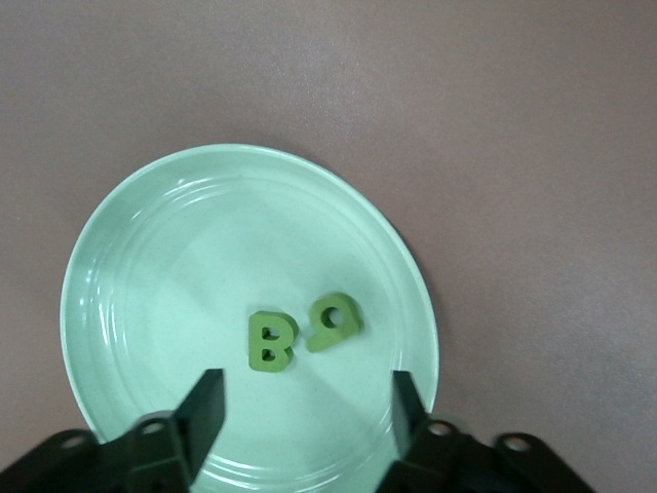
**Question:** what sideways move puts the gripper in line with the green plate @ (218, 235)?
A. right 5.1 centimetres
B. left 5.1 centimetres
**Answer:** B

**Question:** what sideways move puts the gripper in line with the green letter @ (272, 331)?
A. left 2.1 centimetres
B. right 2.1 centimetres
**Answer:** A

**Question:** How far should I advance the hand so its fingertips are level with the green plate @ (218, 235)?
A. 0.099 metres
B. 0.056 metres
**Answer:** B

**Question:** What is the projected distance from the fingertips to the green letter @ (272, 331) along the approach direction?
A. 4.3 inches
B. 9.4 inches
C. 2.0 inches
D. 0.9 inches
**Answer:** C

